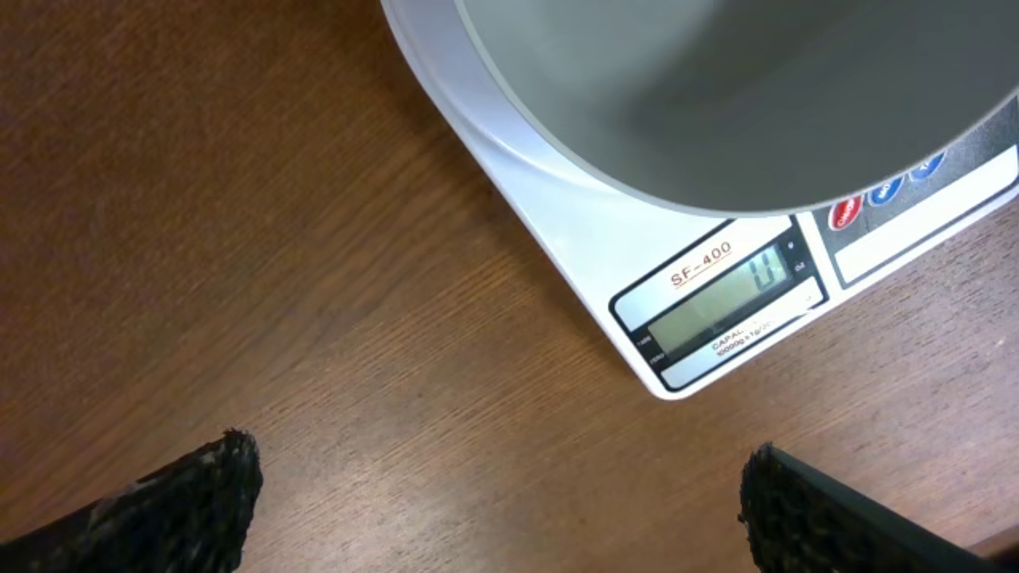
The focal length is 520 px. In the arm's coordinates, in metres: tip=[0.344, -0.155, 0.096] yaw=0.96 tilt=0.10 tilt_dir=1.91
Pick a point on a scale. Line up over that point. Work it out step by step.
Scale: at (698, 287)
Where the gripper would land: (491, 275)
Gap right in the image ≈ 0.071 m
Gap up in the image ≈ 0.001 m
Image right, in the arm's axes = (cos(yaw), sin(yaw)) = (cos(0.96), sin(0.96)) = (0.574, 0.819)
Image up, in the arm's axes = (-sin(yaw), cos(yaw)) = (-0.819, 0.574)
Move = gap right × image right + gap up × image up = 0.071 × (0.574, 0.819) + 0.001 × (-0.819, 0.574) = (0.040, 0.059) m
New position = tip + move = (0.344, -0.155) + (0.040, 0.059) = (0.384, -0.096) m
Length of the move = √(0.040² + 0.059²) = 0.071 m
Lined up before the move (within 0.02 m)? 0.071 ≥ 0.02, so no
